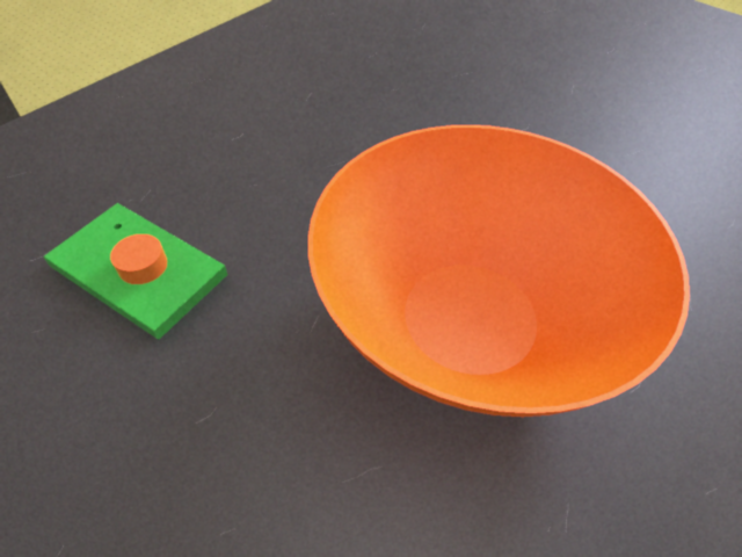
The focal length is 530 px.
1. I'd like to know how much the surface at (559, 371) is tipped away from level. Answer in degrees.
47
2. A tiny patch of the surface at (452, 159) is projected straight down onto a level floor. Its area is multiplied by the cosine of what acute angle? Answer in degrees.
61
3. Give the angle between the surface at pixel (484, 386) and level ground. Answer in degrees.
45
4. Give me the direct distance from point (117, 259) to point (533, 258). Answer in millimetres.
255
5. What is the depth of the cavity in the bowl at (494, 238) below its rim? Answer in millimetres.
69
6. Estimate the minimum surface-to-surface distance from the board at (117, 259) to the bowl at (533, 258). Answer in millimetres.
86
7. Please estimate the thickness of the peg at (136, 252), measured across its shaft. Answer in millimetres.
30
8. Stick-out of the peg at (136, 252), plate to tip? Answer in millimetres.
13
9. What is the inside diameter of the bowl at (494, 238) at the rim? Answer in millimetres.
182
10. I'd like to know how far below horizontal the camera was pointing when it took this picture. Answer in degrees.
52
